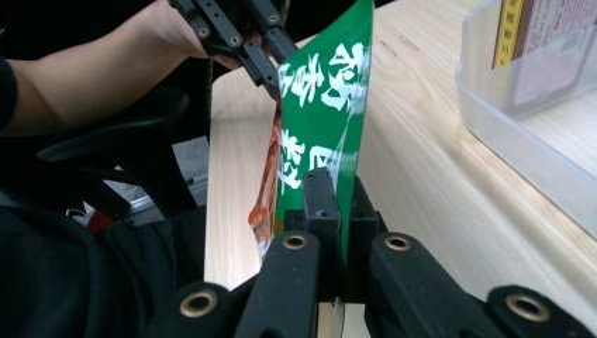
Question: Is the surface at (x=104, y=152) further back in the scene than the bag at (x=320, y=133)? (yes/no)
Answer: Yes

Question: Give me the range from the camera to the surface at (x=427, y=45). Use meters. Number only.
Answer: 0.381

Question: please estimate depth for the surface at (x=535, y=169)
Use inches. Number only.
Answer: 7.9

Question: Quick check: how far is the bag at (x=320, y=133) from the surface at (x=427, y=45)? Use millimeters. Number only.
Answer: 336

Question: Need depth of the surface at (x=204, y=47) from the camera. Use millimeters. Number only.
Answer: 205

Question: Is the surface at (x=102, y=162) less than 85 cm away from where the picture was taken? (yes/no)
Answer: No

